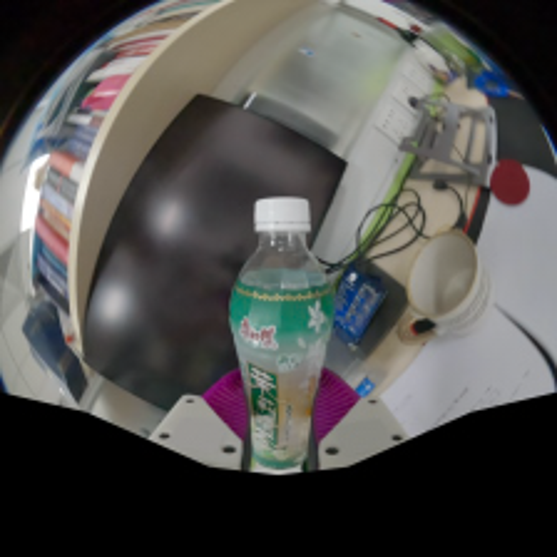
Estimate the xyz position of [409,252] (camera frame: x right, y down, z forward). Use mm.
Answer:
(226, -44, 328)

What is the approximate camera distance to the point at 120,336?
28.2 centimetres

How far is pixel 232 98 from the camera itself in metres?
0.328

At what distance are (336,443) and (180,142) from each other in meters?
0.395

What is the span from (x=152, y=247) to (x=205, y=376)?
224mm

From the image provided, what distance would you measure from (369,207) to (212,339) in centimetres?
40.0

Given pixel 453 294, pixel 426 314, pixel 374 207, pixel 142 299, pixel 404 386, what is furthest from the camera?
pixel 374 207

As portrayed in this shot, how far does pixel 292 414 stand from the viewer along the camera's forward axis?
0.104 meters

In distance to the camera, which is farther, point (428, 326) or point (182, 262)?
point (182, 262)

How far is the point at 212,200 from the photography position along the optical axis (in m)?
0.298

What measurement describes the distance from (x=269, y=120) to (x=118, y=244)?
1.060ft

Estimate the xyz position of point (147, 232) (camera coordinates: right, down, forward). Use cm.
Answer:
(-19.8, -6.8, 28.0)

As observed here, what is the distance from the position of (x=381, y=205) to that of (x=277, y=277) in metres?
0.405

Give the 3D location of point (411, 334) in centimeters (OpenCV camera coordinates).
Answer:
(17.7, 7.6, 24.5)

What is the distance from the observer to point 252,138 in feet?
0.979

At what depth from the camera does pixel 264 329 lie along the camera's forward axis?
0.290 ft

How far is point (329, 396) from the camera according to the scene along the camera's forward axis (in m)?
0.104

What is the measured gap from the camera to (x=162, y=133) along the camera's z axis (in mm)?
262

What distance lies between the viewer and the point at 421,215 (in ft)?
1.054

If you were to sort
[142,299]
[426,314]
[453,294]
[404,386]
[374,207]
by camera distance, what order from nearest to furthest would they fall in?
[426,314] → [453,294] → [404,386] → [142,299] → [374,207]

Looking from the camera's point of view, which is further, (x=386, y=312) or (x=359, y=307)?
(x=359, y=307)

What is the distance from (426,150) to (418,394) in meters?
0.386

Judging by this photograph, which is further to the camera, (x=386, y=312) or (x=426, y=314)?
(x=386, y=312)
